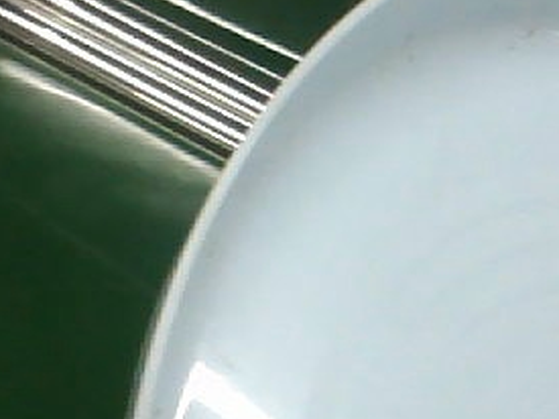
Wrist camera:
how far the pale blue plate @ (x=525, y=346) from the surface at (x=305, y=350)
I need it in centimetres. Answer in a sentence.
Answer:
Going straight from the pale blue plate @ (x=525, y=346) to the surface at (x=305, y=350) covers 4.2 cm.
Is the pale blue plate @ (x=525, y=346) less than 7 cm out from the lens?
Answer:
nope
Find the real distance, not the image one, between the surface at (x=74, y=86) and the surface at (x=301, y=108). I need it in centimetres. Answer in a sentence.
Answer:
The distance of the surface at (x=74, y=86) from the surface at (x=301, y=108) is about 49.6 cm.
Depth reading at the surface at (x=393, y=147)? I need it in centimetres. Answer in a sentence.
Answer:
The camera is separated from the surface at (x=393, y=147) by 16.5 cm.
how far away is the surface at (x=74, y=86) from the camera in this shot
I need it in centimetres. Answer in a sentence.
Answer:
In camera coordinates, the surface at (x=74, y=86) has a depth of 62.3 cm.
